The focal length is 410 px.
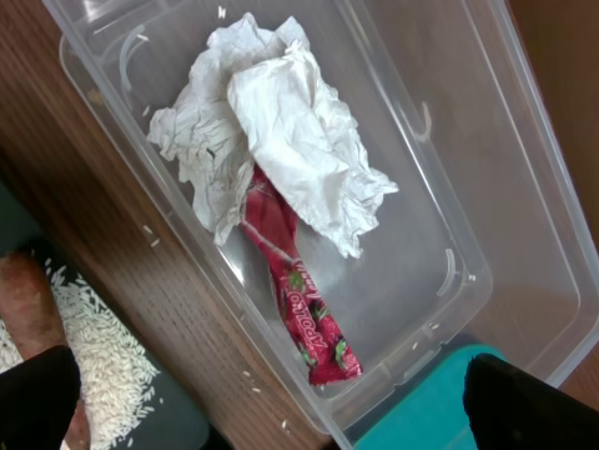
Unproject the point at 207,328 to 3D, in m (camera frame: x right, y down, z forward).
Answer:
(-0.061, 0.068, 0.263)

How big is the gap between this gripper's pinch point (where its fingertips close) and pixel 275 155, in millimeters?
153

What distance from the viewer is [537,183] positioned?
0.246 metres

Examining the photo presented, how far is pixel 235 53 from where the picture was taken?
0.755 ft

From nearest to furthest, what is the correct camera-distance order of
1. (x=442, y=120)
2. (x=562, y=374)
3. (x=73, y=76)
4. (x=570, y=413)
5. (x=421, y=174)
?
(x=570, y=413), (x=73, y=76), (x=562, y=374), (x=442, y=120), (x=421, y=174)

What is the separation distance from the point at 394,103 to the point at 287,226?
133mm

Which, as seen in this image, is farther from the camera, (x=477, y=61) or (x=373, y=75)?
(x=373, y=75)

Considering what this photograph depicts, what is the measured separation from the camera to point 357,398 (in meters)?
0.314

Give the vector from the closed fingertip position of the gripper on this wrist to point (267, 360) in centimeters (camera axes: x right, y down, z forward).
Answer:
(-1.6, 6.1, 18.8)

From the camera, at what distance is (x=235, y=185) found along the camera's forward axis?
0.244 meters

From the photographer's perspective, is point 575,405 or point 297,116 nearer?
point 575,405

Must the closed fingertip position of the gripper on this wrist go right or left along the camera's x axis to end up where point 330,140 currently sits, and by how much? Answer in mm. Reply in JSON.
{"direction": "right", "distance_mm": 25}

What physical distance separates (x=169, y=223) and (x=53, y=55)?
0.369 feet

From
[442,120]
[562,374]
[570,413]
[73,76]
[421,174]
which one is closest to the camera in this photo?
[570,413]

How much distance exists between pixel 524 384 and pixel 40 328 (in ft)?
0.713

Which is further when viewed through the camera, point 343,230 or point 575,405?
point 343,230

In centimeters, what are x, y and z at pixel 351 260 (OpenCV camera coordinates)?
(3.8, 2.6, 30.2)

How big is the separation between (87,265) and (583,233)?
11.51 inches

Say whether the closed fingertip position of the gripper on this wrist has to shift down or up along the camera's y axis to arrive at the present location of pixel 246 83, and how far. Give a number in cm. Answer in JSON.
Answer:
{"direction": "up", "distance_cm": 10.8}

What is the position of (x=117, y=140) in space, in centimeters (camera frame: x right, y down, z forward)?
(-10.6, -4.9, 23.1)

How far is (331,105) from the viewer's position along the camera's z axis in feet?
0.826

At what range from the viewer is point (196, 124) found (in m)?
0.235

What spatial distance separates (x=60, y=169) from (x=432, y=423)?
0.338 m

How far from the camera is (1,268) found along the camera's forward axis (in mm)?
196

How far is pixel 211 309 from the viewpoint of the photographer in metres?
0.263

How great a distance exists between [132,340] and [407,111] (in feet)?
0.812

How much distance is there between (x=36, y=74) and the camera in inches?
8.39
